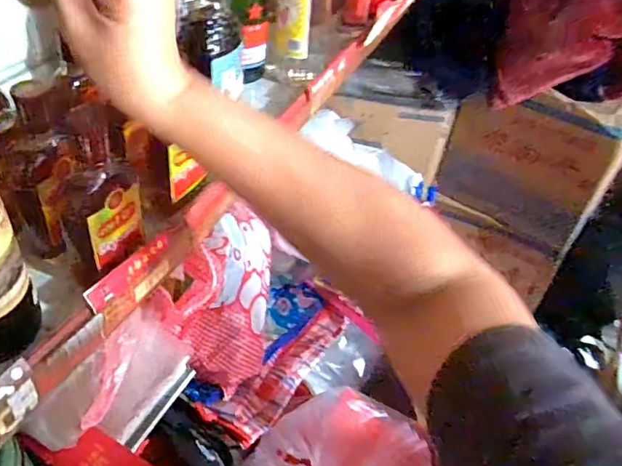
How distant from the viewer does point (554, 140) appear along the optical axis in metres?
0.968

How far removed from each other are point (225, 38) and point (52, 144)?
0.217 m

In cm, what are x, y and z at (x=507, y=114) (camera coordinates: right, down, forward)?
(35.6, -22.2, 99.6)

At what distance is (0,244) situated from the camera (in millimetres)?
315

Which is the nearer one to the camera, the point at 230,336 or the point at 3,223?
the point at 3,223

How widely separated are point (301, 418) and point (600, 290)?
0.830 metres

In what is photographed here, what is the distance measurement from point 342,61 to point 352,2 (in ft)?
0.543

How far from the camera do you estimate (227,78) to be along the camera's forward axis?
54.1cm

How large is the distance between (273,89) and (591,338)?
3.568 feet

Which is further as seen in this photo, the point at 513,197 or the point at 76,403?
the point at 513,197

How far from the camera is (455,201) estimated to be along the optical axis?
118.2 cm

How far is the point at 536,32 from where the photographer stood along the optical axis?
3.012ft

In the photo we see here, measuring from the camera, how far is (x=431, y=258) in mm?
334

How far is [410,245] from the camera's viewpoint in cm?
33.3

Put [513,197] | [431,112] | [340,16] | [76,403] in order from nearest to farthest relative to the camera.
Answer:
[76,403], [340,16], [431,112], [513,197]

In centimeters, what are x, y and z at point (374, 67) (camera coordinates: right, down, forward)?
(12.7, -35.2, 109.3)

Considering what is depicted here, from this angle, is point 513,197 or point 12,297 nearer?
point 12,297

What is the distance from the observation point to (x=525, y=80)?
0.946 m

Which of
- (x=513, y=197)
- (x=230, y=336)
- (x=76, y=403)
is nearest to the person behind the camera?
(x=76, y=403)

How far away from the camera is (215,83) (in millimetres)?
532

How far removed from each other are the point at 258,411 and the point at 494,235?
688 millimetres

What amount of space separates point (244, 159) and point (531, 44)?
2.569ft

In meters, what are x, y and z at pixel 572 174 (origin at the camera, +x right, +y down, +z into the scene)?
(0.462, -0.109, 0.990)
